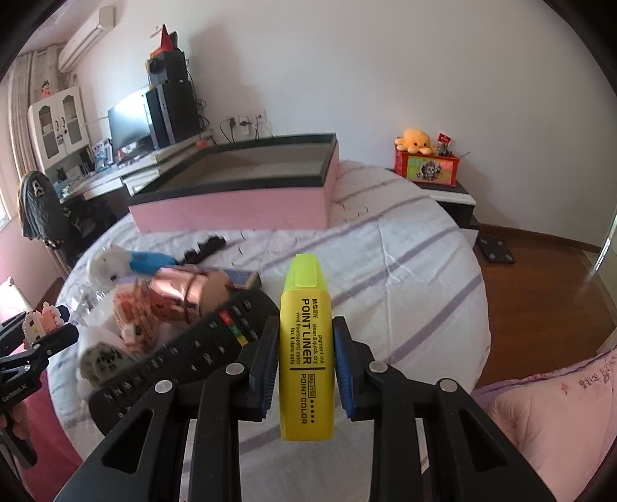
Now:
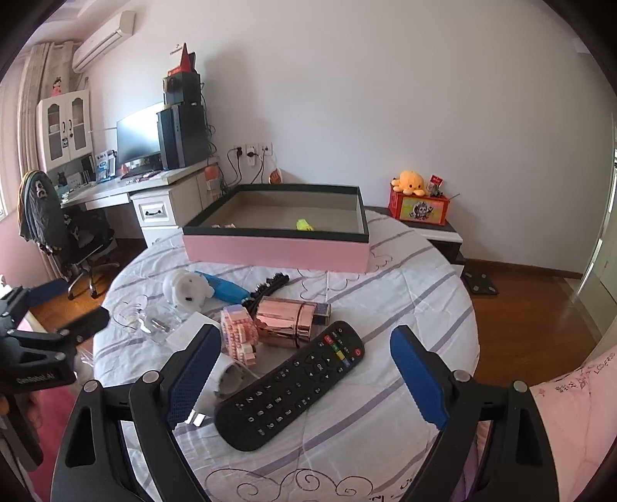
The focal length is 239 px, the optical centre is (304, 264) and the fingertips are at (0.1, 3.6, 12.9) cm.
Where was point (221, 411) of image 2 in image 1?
[92, 399]
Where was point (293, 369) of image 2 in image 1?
[170, 359]
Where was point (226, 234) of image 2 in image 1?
[166, 198]
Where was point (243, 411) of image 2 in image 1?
[113, 404]
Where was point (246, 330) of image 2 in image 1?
[126, 307]
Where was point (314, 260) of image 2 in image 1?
[262, 216]
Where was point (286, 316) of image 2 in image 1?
[176, 289]
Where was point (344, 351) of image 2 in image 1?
[250, 335]
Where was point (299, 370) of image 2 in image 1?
[177, 360]
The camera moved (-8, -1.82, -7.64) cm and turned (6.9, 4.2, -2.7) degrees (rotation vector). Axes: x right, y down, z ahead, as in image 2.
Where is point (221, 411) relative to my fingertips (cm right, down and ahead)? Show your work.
Same point in image 1: (92, 399)
Lens distortion: too large to triangulate
Depth by eye ≈ 13.8 cm
Right of the camera ≈ -5.9 cm
Down from the camera ≈ 10.4 cm
Offset = (right, down, depth) - fingertips = (-5.9, 10.4, 13.8) - (0.1, 3.6, 12.9) = (-6.0, 6.8, 0.9) cm
If I closed now, would that point be between the fingertips? no
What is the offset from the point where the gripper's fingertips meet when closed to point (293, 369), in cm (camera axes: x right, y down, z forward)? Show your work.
Same point in image 1: (170, 359)
Lens distortion: too large to triangulate
Depth by eye ≈ 17.7 cm
Right of the camera ≈ -0.8 cm
Down from the camera ≈ 8.4 cm
Offset = (right, down, depth) - fingertips = (-0.8, 8.4, 17.7) - (0.1, 3.6, 12.9) = (-0.9, 4.8, 4.8) cm
If I closed now, would that point be between the fingertips? no
